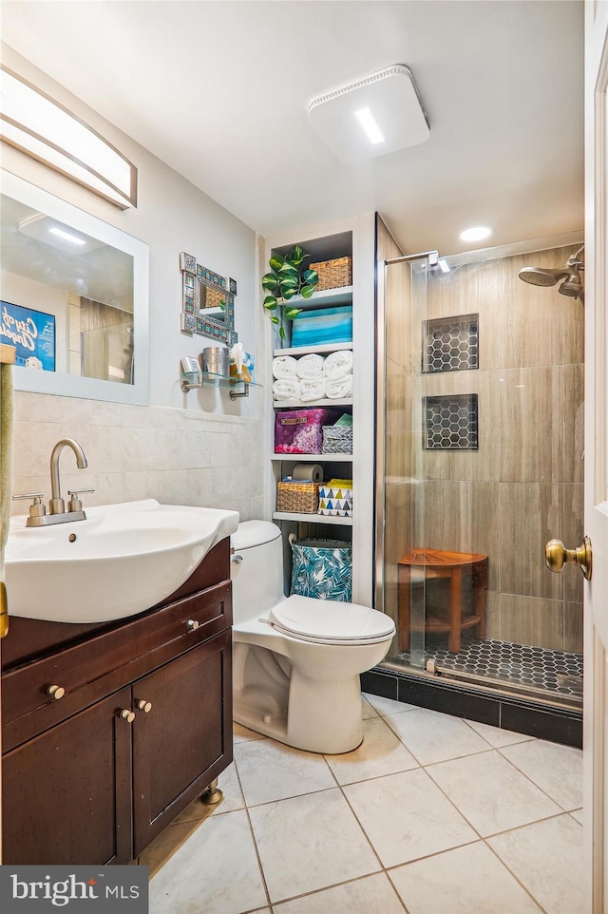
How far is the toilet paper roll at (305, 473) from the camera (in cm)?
242.4
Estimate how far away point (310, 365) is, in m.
2.320
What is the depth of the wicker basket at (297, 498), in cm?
236.5
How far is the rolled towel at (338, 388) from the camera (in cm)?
224.8
